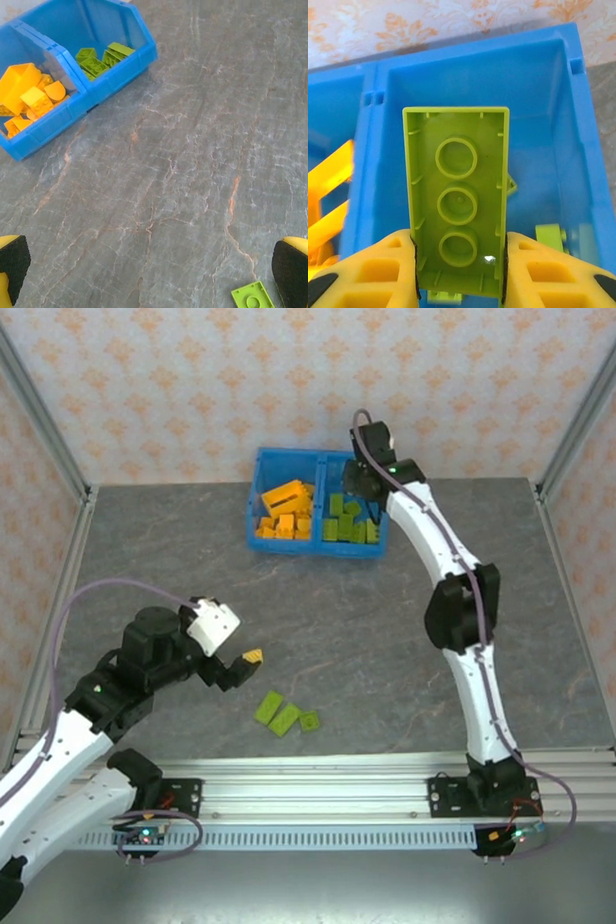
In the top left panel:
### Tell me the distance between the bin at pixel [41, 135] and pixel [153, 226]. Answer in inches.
About 8.8 in

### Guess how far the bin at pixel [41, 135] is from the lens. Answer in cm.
About 38.7 cm

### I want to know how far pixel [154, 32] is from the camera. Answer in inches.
About 22.5 in

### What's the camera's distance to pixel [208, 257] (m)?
About 0.283 m

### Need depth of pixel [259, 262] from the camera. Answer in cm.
About 27.2 cm

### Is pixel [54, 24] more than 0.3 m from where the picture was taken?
Yes

